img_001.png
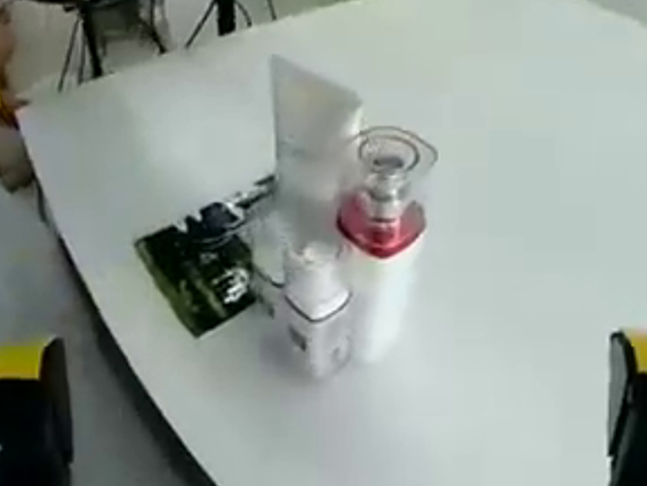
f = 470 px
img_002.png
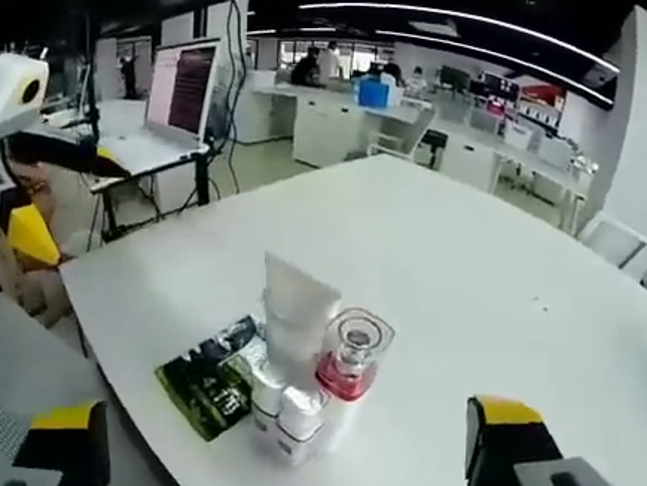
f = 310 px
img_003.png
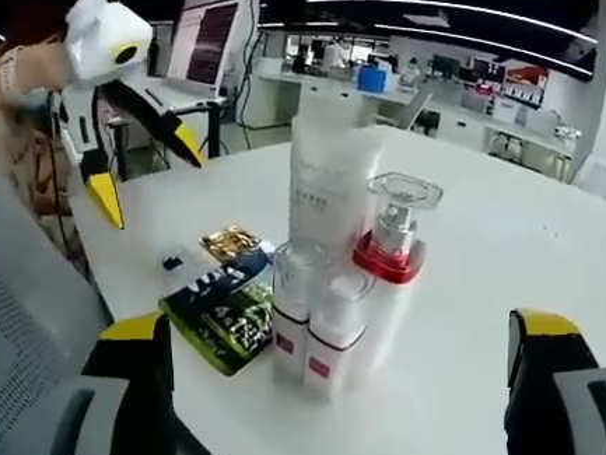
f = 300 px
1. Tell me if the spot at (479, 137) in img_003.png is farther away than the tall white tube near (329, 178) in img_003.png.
yes
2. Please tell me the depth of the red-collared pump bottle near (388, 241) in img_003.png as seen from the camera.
15.3 cm
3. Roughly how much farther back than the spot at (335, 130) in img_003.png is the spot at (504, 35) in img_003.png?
303.8 cm
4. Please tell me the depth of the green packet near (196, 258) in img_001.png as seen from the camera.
36.8 cm
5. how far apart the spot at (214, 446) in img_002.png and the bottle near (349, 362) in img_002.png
17.5 cm
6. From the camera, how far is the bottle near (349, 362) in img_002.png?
18.8 cm
